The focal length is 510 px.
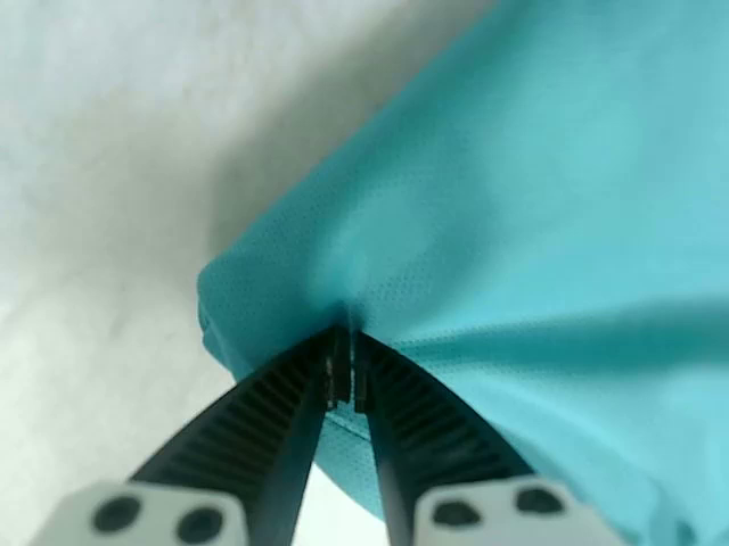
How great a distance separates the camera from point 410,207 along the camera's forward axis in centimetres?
13.6

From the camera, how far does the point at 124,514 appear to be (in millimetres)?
72

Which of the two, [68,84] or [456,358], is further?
[456,358]

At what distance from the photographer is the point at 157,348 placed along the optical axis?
0.153 m

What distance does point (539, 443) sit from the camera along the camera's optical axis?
172 mm

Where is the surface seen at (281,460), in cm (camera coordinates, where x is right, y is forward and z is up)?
(-1.6, 9.0, -3.3)

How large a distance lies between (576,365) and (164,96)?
14.4 cm

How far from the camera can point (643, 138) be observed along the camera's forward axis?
144 mm

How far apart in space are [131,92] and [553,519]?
126 millimetres

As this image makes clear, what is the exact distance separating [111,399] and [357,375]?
87 millimetres

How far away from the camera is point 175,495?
7.4 cm

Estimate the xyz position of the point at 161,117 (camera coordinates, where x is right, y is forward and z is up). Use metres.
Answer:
(-0.053, 0.127, 0.038)

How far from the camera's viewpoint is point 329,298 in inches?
5.39

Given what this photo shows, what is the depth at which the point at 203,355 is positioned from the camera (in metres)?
0.155

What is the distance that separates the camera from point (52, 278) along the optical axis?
0.474 ft

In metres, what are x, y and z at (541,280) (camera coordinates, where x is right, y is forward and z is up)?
(0.049, 0.152, -0.002)

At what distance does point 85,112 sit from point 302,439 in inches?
3.76

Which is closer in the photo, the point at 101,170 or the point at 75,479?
the point at 101,170

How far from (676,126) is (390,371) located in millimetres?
107

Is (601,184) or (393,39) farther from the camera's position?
(601,184)
